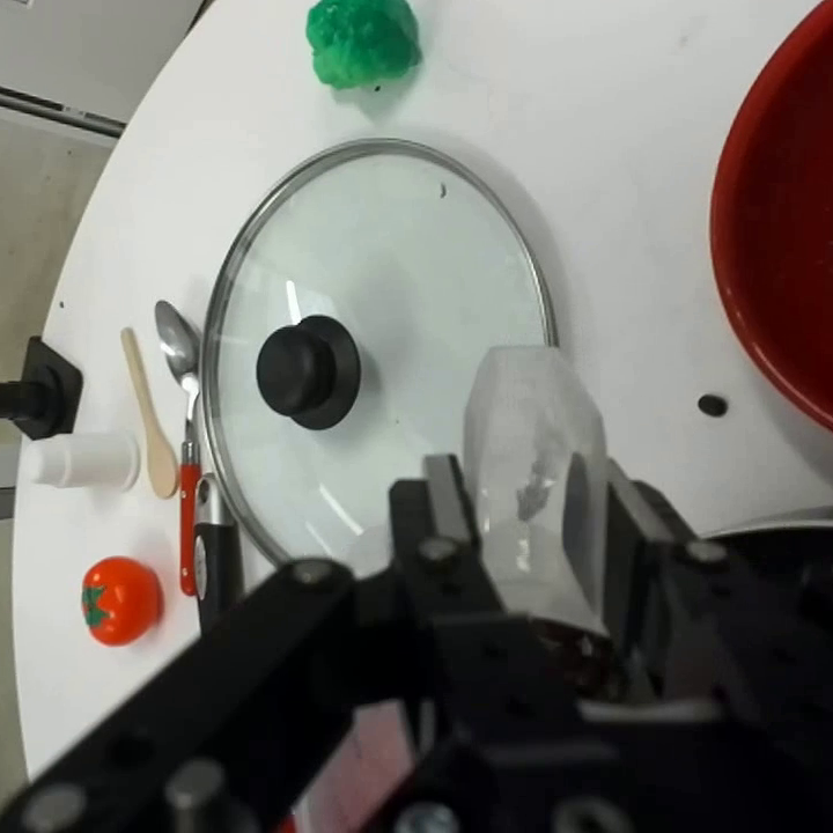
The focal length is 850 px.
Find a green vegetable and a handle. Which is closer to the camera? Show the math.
Green vegetable: at (346, 65), depth: about 43.9 cm
Handle: at (192, 466), depth: about 57.3 cm
Depths: 43.9 < 57.3
Answer: green vegetable
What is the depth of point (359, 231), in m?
0.460
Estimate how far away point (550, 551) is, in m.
0.155
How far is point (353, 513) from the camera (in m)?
0.471
